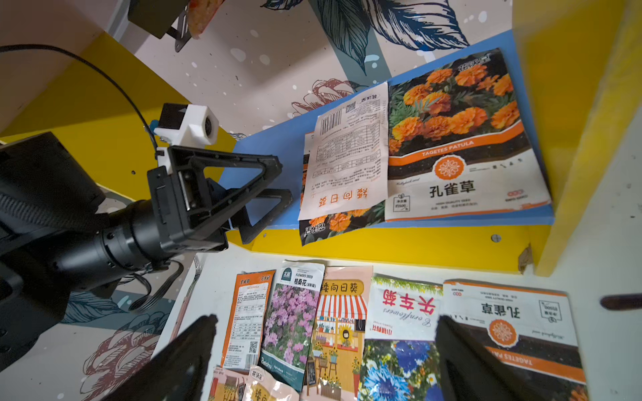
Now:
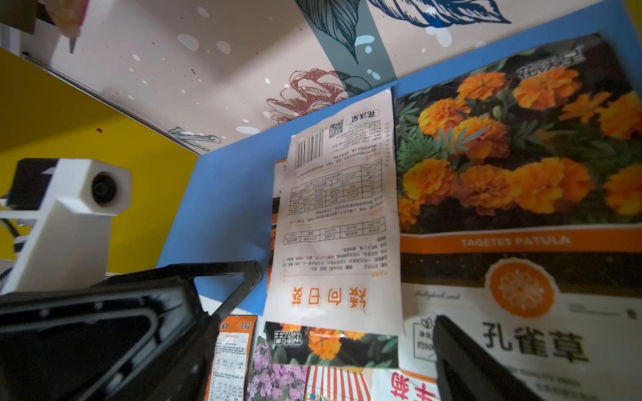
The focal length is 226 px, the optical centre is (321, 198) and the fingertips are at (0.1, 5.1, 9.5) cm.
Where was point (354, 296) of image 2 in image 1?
[360, 193]
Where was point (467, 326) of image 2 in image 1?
[422, 191]
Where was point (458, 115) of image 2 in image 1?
[425, 92]
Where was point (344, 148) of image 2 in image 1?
[355, 117]
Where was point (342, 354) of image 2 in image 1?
[351, 225]
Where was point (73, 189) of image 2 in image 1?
[197, 121]
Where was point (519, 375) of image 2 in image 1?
[445, 204]
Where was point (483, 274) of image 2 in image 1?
[431, 166]
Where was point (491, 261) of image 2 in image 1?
[436, 159]
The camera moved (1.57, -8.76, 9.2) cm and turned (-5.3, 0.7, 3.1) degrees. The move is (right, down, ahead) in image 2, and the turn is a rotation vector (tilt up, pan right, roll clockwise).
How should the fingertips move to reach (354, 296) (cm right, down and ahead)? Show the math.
In image 1: (360, 193)
Lens distortion: small
Corrected for the turn = (360, 193) rotated by (5.3, -0.7, -3.1) degrees = (357, 170)
Shift in y = 170 − 296 = -126 px
Pixels from centre = 170 − 198 = -28 px
Depth = (focal length × move down − pixels from centre × move ahead) / shift = (226 × (-8.76) − (-28) × 9.2) / (-126) = (-1979.76 − (-257.6)) / (-126) = -1722.16 / (-126) = 13.7 cm
Right of the camera ≈ 2.0 cm
Down from the camera ≈ 5.6 cm
From the fingertips = (right, down, depth) − fingertips = (2.0, 5.6, 13.7) − (0.1, 5.1, 9.5) = (1.9, 0.5, 4.2) cm
Is that point where the fingertips would close? no
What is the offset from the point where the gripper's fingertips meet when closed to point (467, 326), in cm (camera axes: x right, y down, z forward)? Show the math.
In image 1: (422, 191)
Lens distortion: small
Corrected for the turn = (422, 191) rotated by (5.3, -0.7, -3.1) degrees = (418, 165)
Shift in y = 165 − 326 = -161 px
Pixels from centre = 165 − 198 = -33 px
Depth = (focal length × move down − pixels from centre × move ahead) / shift = (226 × (-8.76) − (-33) × 9.2) / (-161) = (-1979.76 − (-303.6)) / (-161) = -1676.16 / (-161) = 10.4 cm
Right of the camera ≈ 6.7 cm
Down from the camera ≈ 5.5 cm
From the fingertips = (right, down, depth) − fingertips = (6.7, 5.5, 10.4) − (0.1, 5.1, 9.5) = (6.6, 0.4, 0.9) cm
Is that point where the fingertips would close? no
